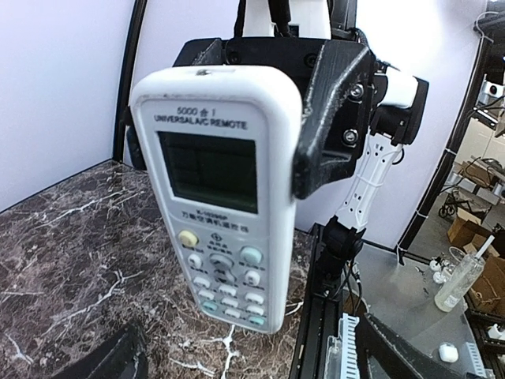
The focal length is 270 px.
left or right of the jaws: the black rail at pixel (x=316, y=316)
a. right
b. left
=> a.
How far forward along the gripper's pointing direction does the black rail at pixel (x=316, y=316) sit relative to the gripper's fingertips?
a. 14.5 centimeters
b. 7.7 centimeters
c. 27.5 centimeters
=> c.
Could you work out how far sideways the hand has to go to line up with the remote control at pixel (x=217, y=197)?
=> 1.1 centimeters left
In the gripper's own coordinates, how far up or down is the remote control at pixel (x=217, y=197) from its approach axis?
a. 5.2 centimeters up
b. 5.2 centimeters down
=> a.
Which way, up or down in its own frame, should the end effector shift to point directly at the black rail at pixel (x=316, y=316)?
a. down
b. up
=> a.
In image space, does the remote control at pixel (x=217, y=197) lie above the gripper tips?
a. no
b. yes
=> b.
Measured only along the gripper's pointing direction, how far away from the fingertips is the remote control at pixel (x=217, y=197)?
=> 1.1 centimeters
